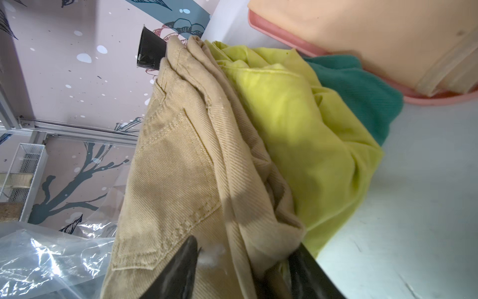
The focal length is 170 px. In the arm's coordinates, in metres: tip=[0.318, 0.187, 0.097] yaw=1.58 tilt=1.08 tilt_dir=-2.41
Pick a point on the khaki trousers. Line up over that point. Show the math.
Khaki trousers: at (206, 187)
Where the gripper would land: (318, 226)
Gap right in the image ≈ -0.044 m
Gap up in the image ≈ 0.029 m
Image right, in the arm's axes = (cos(yaw), sin(yaw)) = (cos(1.58), sin(1.58)) = (-0.009, 1.000)
Image up, in the arm's axes = (-sin(yaw), cos(yaw)) = (-1.000, -0.009)
Move = gap right × image right + gap up × image up = -0.044 × (-0.009, 1.000) + 0.029 × (-1.000, -0.009) = (-0.029, -0.044) m
Target = tip + move = (0.318, 0.187) + (-0.029, -0.044) = (0.289, 0.143) m
Distance to move = √((-0.029)² + (-0.044)²) = 0.053 m
Lined up before the move (within 0.02 m)? 0.053 ≥ 0.02, so no
